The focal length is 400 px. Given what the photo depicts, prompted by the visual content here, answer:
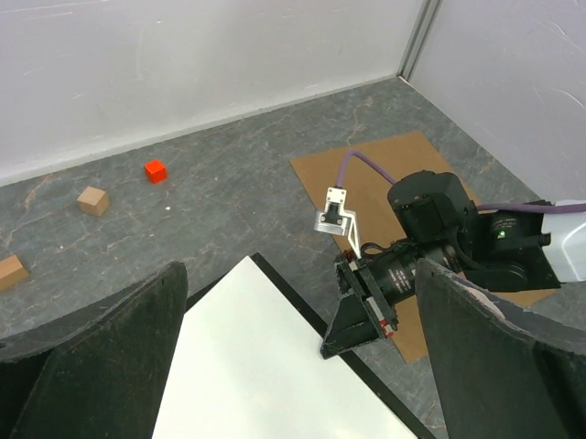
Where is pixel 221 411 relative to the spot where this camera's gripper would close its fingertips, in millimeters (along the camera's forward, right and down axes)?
(318, -87, 207)

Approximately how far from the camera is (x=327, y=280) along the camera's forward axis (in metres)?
0.590

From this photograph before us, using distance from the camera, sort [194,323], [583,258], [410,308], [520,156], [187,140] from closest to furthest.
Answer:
[583,258], [194,323], [410,308], [187,140], [520,156]

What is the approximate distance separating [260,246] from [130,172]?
25.8cm

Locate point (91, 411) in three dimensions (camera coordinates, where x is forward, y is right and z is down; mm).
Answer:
(84, -42, 40)

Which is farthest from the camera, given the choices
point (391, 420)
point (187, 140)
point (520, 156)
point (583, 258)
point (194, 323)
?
point (520, 156)

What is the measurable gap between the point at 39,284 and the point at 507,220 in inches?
22.65

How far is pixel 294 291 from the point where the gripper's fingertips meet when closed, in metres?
0.426

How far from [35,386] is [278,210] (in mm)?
592

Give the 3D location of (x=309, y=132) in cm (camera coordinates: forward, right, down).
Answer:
(78.4, 3.2, -17.3)

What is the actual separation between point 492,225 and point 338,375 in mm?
266

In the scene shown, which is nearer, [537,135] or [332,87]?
[537,135]

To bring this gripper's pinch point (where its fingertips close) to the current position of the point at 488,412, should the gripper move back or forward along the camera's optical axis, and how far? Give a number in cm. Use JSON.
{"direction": "back", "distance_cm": 6.0}

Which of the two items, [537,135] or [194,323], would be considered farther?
[537,135]

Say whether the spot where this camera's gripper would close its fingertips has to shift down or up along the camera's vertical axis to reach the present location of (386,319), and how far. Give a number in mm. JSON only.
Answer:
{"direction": "down", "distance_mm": 88}

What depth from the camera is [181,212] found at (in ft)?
2.068

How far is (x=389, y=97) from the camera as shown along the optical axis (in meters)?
0.892

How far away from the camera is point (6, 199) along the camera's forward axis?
60.8 cm

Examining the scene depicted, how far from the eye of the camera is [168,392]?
1.552ft

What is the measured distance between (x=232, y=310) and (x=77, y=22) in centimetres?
44.5

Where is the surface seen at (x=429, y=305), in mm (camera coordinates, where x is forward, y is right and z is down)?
(129, 45, 28)

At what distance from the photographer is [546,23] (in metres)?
0.677

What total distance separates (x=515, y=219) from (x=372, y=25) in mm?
607

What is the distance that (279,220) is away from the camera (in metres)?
0.645

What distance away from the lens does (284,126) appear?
786 mm

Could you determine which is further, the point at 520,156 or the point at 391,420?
the point at 520,156

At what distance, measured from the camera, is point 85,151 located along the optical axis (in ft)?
2.225
